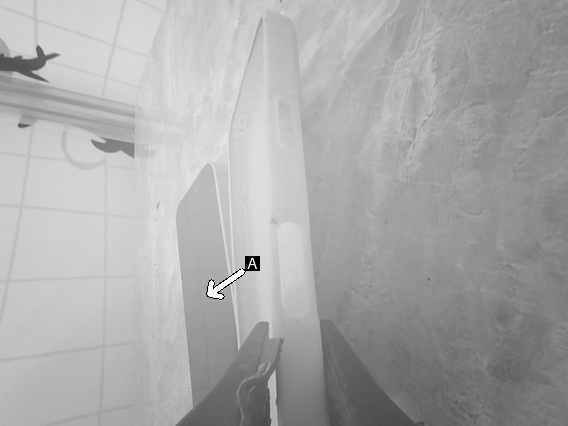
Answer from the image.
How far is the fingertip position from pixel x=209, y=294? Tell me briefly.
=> Pixel x=209, y=294 is located 3.8 in from the end effector's fingertips.
